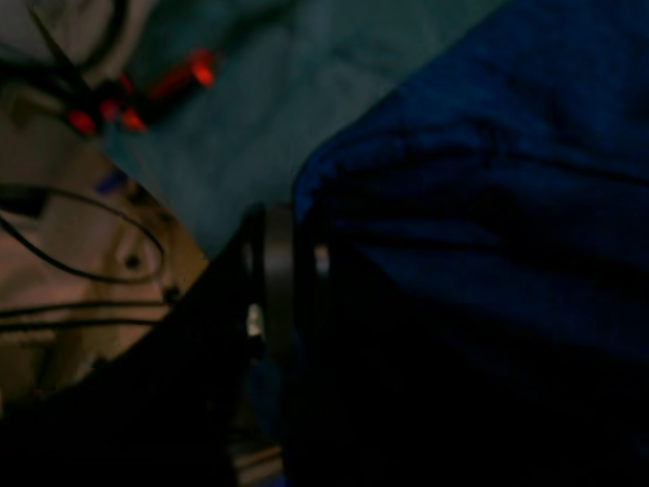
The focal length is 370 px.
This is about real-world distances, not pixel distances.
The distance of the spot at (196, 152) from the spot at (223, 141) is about 34mm.
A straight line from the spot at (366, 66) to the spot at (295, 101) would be 56mm long.
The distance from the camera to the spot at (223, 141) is 301mm.
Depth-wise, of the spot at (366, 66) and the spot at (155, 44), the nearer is the spot at (366, 66).
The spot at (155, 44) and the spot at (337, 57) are 263mm apart.
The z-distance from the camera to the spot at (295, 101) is 266mm.
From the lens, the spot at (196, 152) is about 318mm away.
